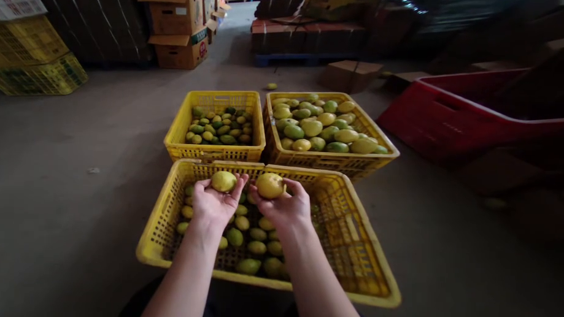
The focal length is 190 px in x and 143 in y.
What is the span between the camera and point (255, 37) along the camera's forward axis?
1.518 metres

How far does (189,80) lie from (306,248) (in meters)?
1.680

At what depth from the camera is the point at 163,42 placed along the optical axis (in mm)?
1237

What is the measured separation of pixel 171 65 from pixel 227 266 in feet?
6.281

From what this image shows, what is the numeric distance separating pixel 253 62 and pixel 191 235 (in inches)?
73.40

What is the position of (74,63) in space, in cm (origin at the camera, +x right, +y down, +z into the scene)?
(-154.6, -99.2, 97.7)

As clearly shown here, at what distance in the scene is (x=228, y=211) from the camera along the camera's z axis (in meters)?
0.317

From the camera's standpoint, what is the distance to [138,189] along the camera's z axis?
69.8 cm

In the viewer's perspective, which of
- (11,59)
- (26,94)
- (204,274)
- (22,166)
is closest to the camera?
(204,274)

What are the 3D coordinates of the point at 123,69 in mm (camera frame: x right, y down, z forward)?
(-1447, -1148, 1388)

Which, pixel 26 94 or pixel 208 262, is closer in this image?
pixel 208 262

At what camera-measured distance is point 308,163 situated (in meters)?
0.769

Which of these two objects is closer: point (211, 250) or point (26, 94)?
point (211, 250)

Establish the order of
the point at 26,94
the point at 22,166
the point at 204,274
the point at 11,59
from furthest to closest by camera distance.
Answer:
the point at 26,94 → the point at 11,59 → the point at 22,166 → the point at 204,274

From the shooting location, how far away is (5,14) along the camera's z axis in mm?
488

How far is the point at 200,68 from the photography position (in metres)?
1.563

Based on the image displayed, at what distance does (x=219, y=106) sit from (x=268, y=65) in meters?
1.032

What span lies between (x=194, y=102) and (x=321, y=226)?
0.862 metres

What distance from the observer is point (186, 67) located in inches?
59.21

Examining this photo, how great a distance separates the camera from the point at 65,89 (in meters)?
0.991

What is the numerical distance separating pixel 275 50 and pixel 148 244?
74.35 inches

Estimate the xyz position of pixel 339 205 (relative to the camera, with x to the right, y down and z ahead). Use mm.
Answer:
(142, 171, 670)

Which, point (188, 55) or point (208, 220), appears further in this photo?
point (188, 55)
